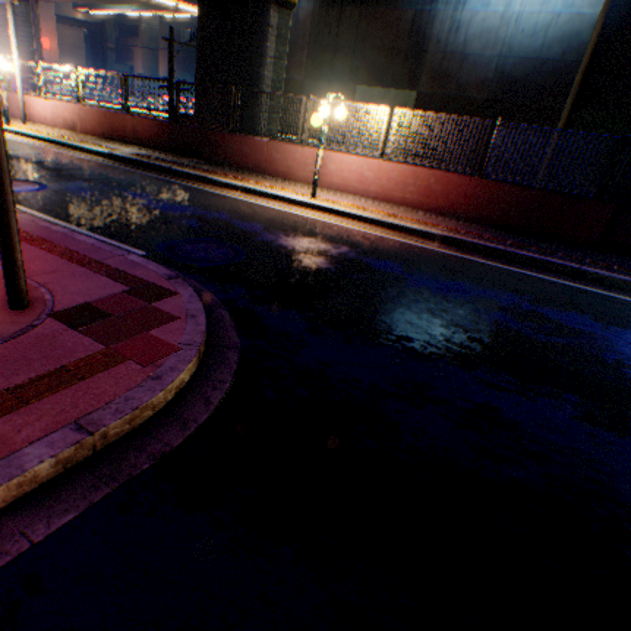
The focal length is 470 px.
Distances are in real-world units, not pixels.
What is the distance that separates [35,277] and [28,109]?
18.5 meters

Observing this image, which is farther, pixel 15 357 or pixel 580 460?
pixel 580 460

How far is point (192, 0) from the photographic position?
99.9 ft

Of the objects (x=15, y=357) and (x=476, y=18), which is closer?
(x=15, y=357)

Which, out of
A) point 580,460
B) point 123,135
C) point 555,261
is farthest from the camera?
point 123,135

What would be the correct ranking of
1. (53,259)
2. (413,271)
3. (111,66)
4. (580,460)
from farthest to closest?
(111,66), (413,271), (53,259), (580,460)

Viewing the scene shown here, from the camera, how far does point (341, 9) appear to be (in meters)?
23.6

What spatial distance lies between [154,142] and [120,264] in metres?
12.0

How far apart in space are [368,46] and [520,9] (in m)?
6.27

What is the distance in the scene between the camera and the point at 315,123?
11.5 m

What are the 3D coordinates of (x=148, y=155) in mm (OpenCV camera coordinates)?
(-5740, -5317, 15821)

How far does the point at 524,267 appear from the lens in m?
10.2

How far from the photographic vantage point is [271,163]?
1470 cm

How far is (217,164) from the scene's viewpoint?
15.7 meters

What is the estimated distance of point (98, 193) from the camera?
10848 mm

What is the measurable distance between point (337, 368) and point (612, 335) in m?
4.59

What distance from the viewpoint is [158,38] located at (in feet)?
235

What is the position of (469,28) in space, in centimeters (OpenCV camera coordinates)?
(606, -1163, 2146)

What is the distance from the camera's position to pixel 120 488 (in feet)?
9.98

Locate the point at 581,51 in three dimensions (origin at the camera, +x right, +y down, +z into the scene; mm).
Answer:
(9727, -9694, 19987)

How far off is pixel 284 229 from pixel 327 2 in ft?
61.0

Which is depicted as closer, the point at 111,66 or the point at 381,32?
the point at 381,32

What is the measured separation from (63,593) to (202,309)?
3.52m
